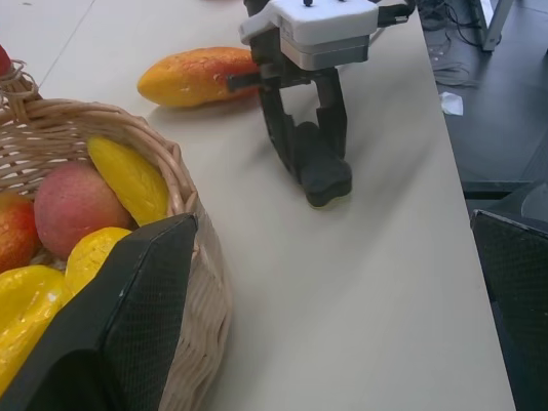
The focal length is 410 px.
Input: From the camera, how far is the spot at pixel (247,42)?
Output: 10.5 inches
Input: How do the spot at pixel (331,248) and the spot at pixel (521,278) compare, which is closer to the camera?
Output: the spot at pixel (521,278)
Input: I'd like to know which is nearer the camera: the spot at pixel (346,243) or the spot at pixel (186,56).
Output: the spot at pixel (346,243)
Input: is the spot at pixel (333,156) closer than 30 inches to the camera
Write 1 for yes and 0 for no.
Output: 1
